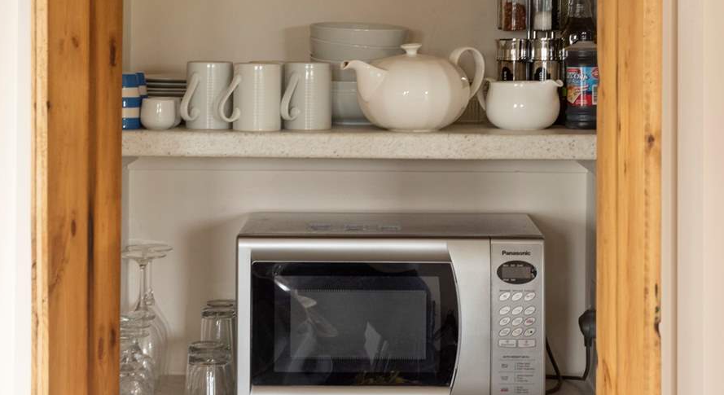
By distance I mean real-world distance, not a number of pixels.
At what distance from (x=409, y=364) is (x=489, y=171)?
0.46 metres

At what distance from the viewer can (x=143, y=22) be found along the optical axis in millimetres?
1991

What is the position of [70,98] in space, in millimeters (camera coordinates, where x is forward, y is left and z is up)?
(1188, 336, 114)

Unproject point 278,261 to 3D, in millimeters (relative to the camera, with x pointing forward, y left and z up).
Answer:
(1722, 140, -108)

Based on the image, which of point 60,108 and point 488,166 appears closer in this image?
point 60,108

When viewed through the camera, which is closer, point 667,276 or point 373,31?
point 667,276

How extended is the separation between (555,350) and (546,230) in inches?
9.4

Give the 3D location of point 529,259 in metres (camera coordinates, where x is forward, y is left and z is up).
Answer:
(1.73, -0.28, -0.10)

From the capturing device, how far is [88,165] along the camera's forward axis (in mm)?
1280

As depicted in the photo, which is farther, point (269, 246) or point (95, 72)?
point (269, 246)

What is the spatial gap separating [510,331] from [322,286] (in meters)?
0.33

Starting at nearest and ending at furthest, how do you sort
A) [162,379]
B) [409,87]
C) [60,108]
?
[60,108] < [409,87] < [162,379]

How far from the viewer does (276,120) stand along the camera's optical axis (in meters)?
1.73

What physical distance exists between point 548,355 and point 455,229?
401 millimetres

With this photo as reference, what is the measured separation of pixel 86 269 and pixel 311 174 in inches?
31.3

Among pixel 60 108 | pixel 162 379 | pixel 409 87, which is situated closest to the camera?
pixel 60 108

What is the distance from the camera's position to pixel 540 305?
5.69 feet

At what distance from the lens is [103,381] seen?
4.44 ft

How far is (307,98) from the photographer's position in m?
1.74

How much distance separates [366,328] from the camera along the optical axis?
1744 millimetres

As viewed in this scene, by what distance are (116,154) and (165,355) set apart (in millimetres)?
747

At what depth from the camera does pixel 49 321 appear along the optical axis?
3.63 ft

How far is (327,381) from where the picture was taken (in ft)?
5.73
